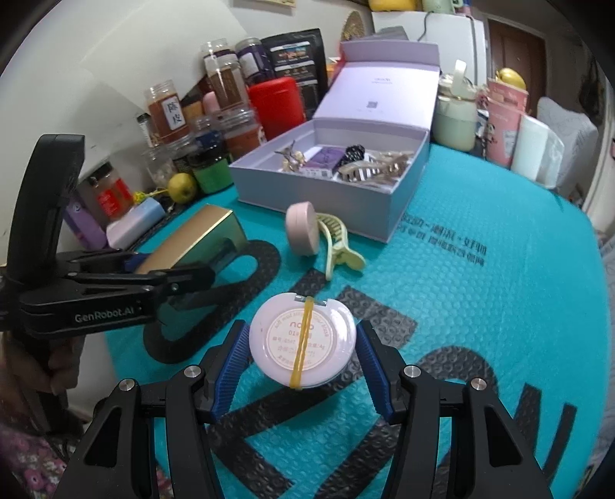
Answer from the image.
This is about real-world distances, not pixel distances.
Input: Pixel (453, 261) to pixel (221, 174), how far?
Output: 35 cm.
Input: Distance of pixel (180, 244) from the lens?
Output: 17 cm.
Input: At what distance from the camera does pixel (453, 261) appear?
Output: 20 cm.
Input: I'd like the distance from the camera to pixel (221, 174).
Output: 35 cm.
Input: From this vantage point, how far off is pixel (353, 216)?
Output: 23 cm.
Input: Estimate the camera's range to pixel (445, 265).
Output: 20 cm.
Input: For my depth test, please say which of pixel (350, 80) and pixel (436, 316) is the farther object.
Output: Pixel (350, 80).
